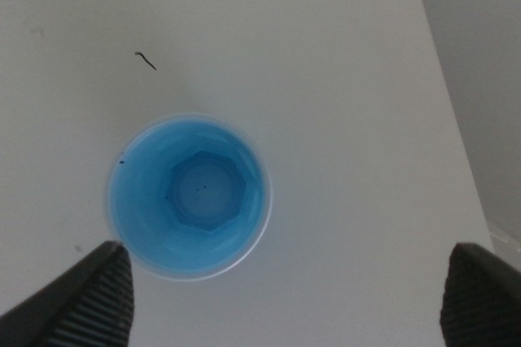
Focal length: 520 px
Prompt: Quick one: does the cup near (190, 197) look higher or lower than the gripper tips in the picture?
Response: higher

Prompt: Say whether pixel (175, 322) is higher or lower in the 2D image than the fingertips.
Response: lower

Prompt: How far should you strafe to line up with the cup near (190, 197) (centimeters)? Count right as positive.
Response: -5.0

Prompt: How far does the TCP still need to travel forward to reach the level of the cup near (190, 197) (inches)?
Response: 7.0

